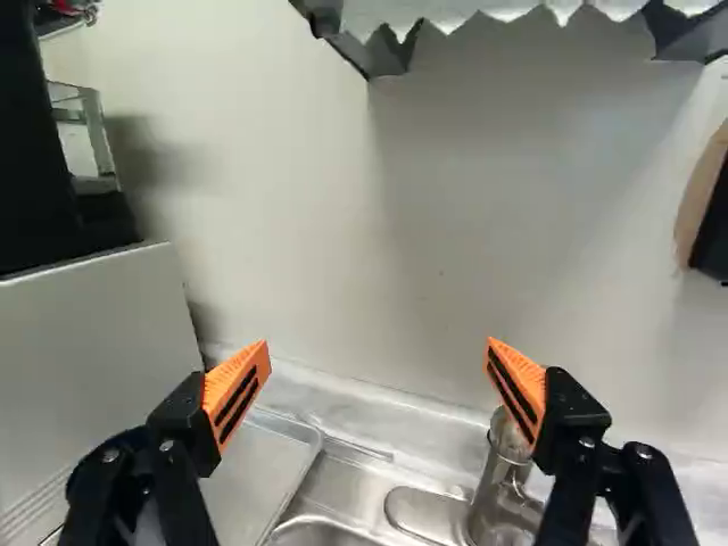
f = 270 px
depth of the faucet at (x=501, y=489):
0.271 m
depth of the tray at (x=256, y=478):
0.397 m
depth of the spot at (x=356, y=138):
0.330 m
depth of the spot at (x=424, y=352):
0.401 m
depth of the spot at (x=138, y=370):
0.368 m
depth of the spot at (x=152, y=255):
0.372 m
